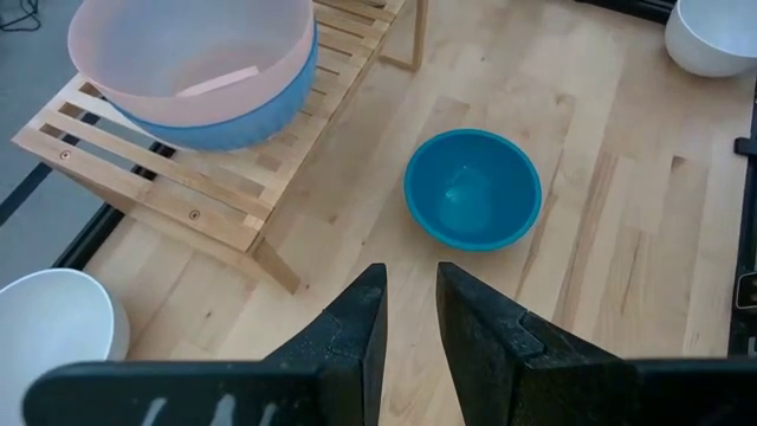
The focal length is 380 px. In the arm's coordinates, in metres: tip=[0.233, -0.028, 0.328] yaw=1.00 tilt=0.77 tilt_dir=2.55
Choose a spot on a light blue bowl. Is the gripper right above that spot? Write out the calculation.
Light blue bowl: at (471, 176)
Going straight down, the gripper lands at: (386, 361)
Gap right in the picture: about 0.111 m
Gap up in the picture: about 0.223 m
Picture right, in the arm's axes = (cos(yaw), sin(yaw)) = (cos(1.00), sin(1.00)) = (0.540, 0.841)
Picture up, in the arm's axes = (-sin(yaw), cos(yaw)) = (-0.841, 0.540)
Move = gap right * picture right + gap up * picture up = 0.111 * (0.540, 0.841) + 0.223 * (-0.841, 0.540) = (-0.128, 0.214) m
Goal = tip + move = (0.233, -0.028) + (-0.128, 0.214) = (0.105, 0.186) m
Distance to move = sqrt((-0.128)^2 + 0.214^2) = 0.249 m
Lined up (within 0.02 m)? 0.249 >= 0.02, so no
